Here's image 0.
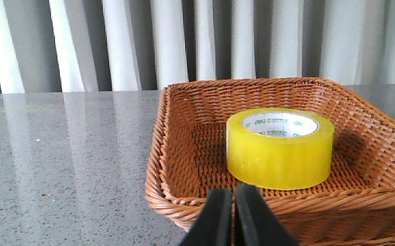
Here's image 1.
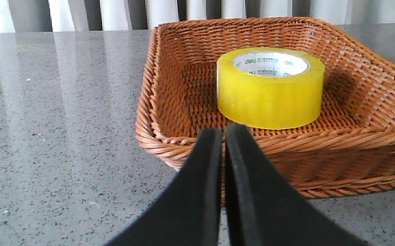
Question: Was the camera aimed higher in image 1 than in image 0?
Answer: no

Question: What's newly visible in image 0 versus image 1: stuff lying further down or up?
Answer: up

